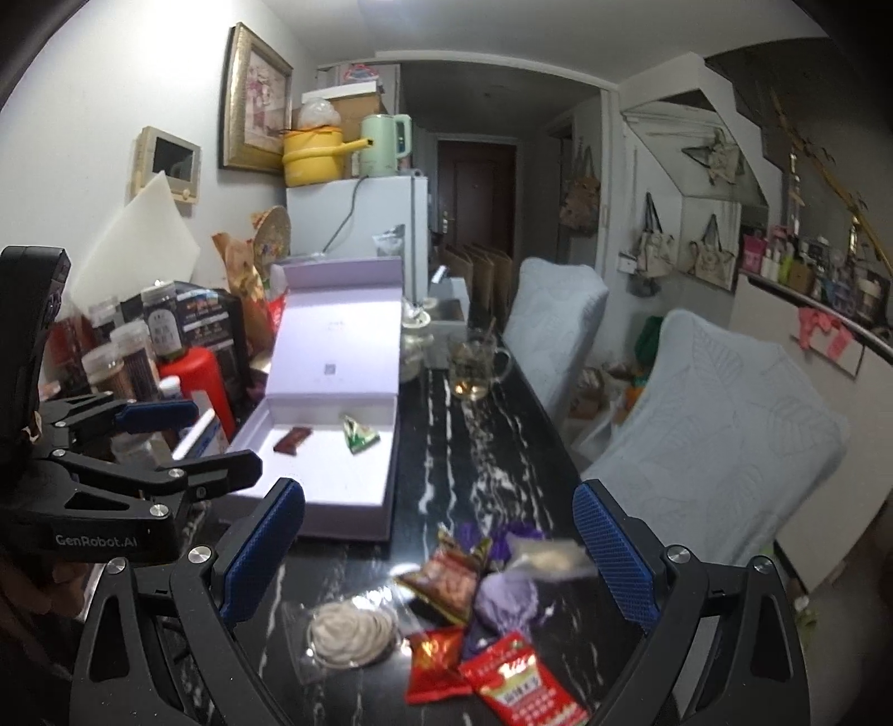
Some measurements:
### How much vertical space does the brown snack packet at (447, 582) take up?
approximately 54 mm

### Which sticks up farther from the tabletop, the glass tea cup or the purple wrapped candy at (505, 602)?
the glass tea cup

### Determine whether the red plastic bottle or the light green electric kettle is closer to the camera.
the red plastic bottle

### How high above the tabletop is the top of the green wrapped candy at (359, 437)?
approximately 27 mm

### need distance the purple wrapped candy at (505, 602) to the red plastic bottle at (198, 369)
approximately 482 mm

